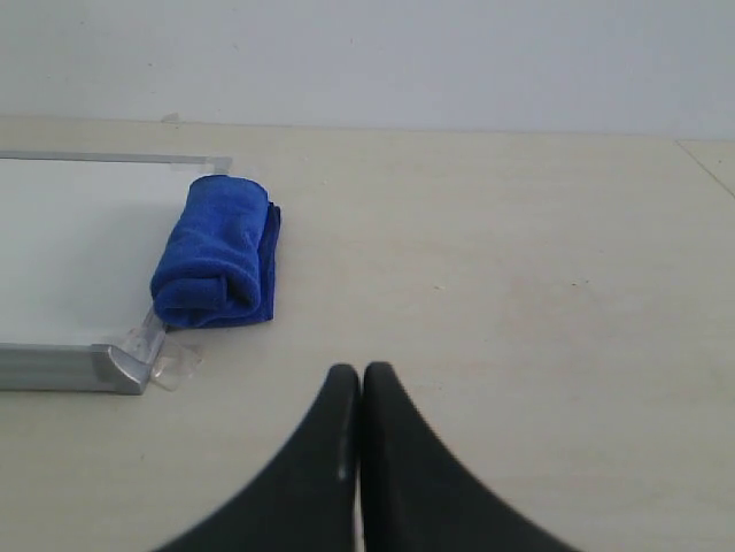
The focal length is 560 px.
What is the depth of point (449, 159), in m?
0.610
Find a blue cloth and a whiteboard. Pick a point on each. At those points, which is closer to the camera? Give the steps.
Blue cloth: pixel (213, 281), depth ~ 36.5 cm
Whiteboard: pixel (85, 224), depth ~ 48.0 cm
Comparison: 36.5 < 48.0
Closer: blue cloth
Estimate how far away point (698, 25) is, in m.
0.589
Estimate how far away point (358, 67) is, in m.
0.612
